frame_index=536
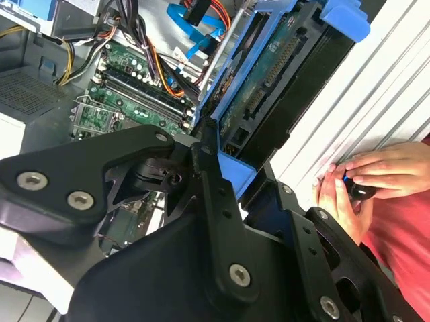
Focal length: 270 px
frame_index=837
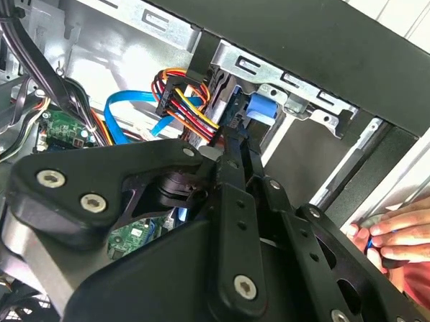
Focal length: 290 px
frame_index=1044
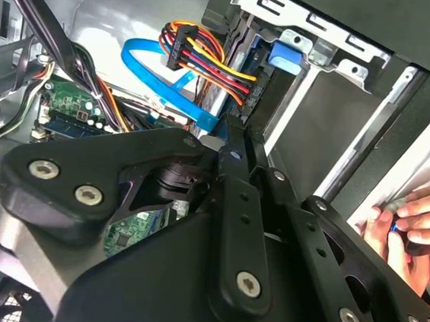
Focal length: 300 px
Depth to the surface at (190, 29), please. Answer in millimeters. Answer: Its depth is about 159 millimeters.
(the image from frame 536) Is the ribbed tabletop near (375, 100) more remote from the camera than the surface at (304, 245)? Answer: Yep.
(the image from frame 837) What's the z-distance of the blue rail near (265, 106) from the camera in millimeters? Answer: That's 161 millimeters.
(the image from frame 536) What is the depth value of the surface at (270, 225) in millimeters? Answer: Roughly 110 millimeters.
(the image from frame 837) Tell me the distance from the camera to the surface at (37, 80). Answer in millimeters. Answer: I'd say 182 millimeters.
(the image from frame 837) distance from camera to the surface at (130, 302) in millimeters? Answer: 56 millimeters, roughly.
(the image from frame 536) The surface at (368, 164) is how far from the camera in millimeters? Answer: About 446 millimeters.
